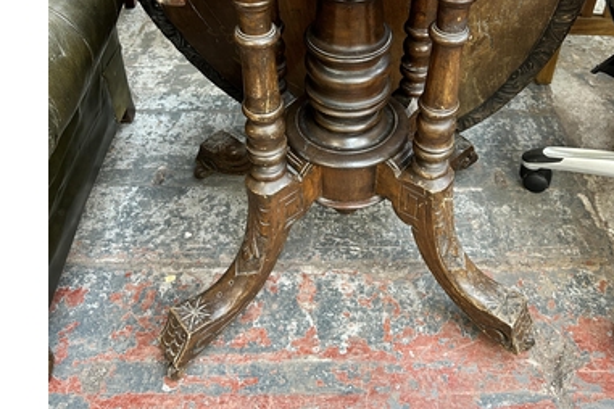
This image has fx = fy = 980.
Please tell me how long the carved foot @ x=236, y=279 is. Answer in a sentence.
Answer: I make the carved foot @ x=236, y=279 about 0.36 meters.
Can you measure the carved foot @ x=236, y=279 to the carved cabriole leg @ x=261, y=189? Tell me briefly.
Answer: Best guess: 0.17 meters.
